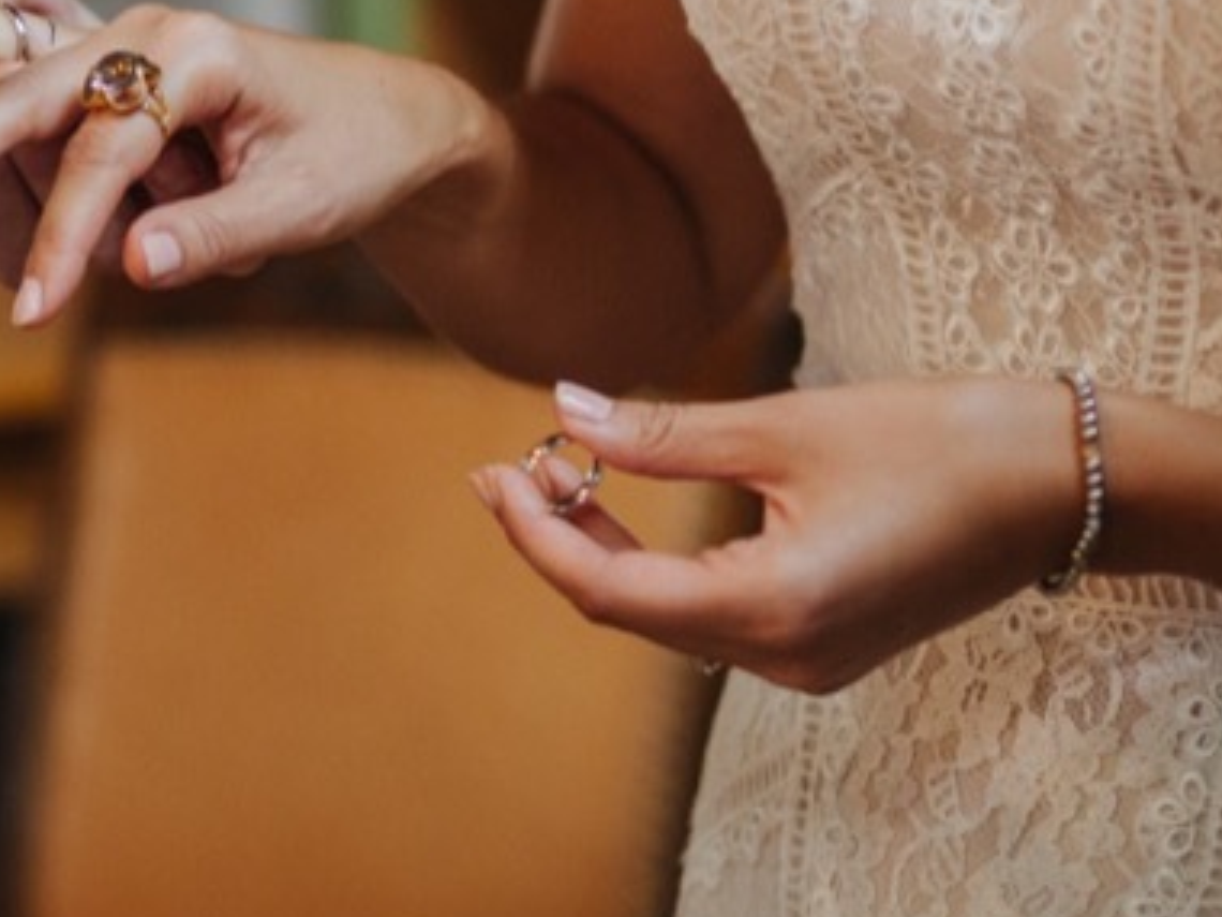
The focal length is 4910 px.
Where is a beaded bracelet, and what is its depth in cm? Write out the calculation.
Location: (1088, 481)
Endpoints: (1069, 590), (1091, 374)
Span in the image = sqrt((1091 - 1069)**2 + (590 - 374)**2) = 217 px
Actual span ~ 5.3 cm
Distance from the camera = focal length * actual span / span in the image = 4910 * 5.3 / 217 = 119.9 cm
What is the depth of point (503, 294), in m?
1.374
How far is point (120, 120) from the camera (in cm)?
124.8
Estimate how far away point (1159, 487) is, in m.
1.191
